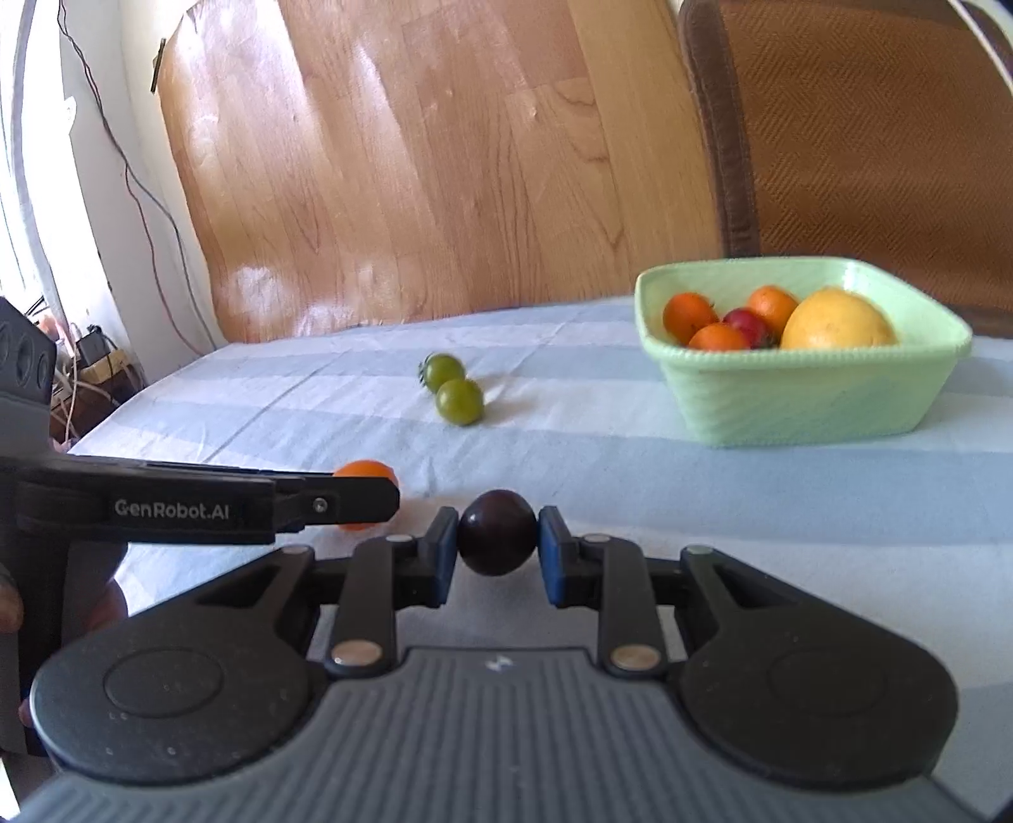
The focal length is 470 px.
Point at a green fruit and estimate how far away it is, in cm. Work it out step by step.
Pixel: (459, 398)
Opposite edges: (435, 402), (483, 402)
Apparent size = 483 − 435 = 48 px
Real size ≈ 2.7 cm
Distance from the camera = focal length × real size ÷ apparent size = 470 × 2.7 ÷ 48 = 26.4 cm
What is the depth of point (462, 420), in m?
0.27
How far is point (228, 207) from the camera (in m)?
0.59
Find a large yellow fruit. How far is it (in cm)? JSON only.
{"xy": [831, 318], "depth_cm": 16.2}
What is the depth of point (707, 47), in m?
0.27
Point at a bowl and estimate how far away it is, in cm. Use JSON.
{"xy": [772, 395], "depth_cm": 16.8}
